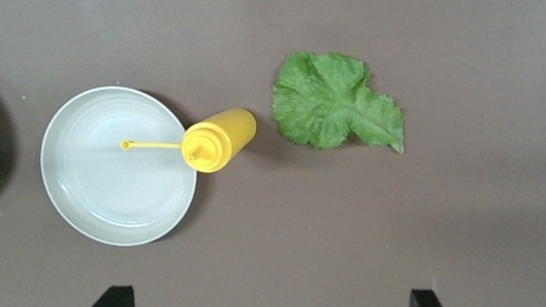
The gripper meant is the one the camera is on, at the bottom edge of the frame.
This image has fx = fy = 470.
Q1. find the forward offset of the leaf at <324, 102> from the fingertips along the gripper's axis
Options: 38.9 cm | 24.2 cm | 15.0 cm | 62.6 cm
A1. 38.9 cm

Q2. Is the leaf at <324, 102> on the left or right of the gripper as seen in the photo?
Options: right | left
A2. right

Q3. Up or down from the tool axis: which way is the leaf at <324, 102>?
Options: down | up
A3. up

